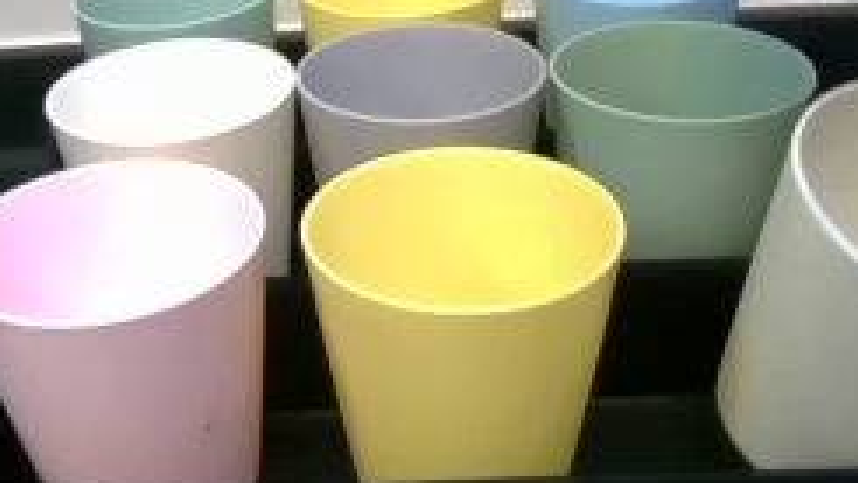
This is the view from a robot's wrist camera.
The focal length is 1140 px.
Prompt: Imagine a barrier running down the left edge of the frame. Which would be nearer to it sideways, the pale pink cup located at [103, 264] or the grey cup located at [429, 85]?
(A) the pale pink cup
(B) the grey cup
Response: A

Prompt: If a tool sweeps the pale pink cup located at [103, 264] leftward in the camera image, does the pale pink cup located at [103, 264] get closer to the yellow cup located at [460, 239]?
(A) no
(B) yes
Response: A

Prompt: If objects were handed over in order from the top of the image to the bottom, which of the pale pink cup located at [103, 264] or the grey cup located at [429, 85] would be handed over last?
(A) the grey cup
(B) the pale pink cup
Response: B

